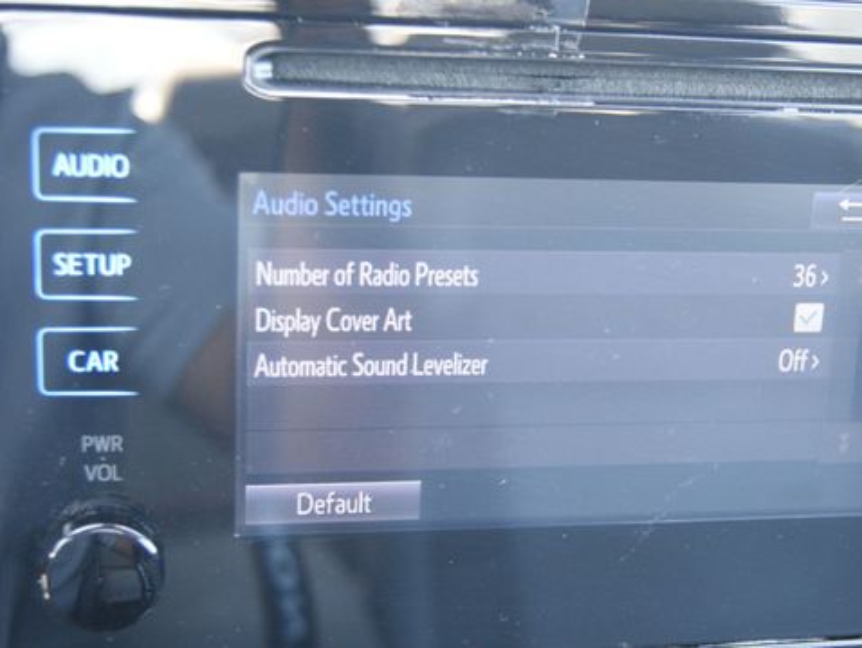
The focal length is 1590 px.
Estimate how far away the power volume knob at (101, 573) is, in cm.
30.4
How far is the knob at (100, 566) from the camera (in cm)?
30.4
